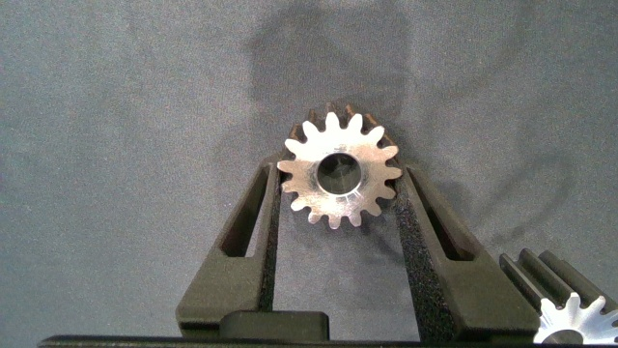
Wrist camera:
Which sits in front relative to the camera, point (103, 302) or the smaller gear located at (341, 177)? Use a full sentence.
Comparing how far point (103, 302) and the smaller gear located at (341, 177) are from the camera, the nearer is the smaller gear located at (341, 177).
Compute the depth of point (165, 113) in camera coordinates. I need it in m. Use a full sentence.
From where the picture was taken, point (165, 113) is about 0.128 m away.
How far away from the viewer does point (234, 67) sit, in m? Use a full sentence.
Point (234, 67) has a depth from the camera of 0.121 m.
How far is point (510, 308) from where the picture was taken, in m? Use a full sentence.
Measured from the camera, point (510, 308) is 0.066 m away.
